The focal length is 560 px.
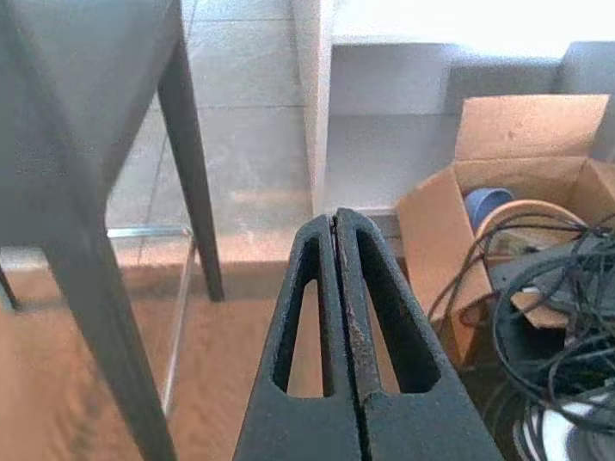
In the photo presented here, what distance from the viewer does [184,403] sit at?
2.885 ft

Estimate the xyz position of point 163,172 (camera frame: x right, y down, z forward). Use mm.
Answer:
(-342, -139, 1320)

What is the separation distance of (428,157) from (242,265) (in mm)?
442

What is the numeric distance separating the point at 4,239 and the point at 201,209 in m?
0.516

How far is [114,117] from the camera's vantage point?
0.458 meters

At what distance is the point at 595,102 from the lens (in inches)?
35.21

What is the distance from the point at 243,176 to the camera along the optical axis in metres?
1.306

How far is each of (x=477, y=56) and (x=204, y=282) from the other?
745 mm

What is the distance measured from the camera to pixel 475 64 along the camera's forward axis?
1207 mm

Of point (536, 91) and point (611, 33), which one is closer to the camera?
point (611, 33)

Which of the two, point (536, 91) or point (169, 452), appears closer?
point (169, 452)

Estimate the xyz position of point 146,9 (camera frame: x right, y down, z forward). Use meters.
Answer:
(-0.172, -0.237, 0.595)

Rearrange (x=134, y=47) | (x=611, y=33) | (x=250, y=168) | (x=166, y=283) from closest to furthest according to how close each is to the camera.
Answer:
(x=134, y=47) → (x=611, y=33) → (x=166, y=283) → (x=250, y=168)

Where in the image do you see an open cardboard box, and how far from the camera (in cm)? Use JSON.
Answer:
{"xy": [513, 170], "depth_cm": 97.9}

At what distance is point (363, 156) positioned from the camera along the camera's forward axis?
116.1 cm

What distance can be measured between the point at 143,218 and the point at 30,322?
1.071 feet

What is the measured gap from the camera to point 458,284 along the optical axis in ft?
2.537

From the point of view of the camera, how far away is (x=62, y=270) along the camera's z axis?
1.249 ft
